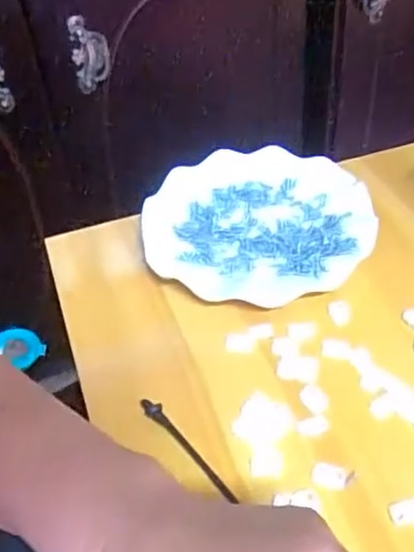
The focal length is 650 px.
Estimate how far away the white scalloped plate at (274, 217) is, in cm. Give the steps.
Endpoints: (140, 226), (379, 226)
Actual span ≈ 19.9 cm
Span in the image = 379 - 140 = 239 px
Depth = focal length * actual span / span in the image = 650 * 19.9 / 239 = 54.1 cm
